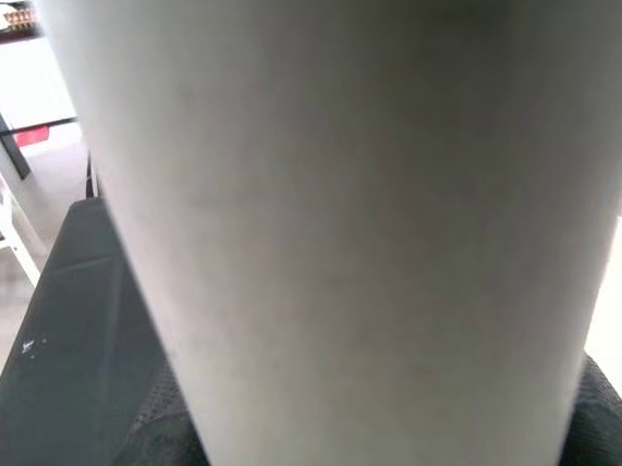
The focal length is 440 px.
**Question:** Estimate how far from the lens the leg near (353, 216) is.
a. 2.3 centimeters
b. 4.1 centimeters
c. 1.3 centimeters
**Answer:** b

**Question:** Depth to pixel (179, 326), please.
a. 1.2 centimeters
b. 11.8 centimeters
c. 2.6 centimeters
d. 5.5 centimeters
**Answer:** d

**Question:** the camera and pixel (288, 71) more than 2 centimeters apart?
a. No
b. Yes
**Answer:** b

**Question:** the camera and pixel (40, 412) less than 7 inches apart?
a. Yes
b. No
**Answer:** b

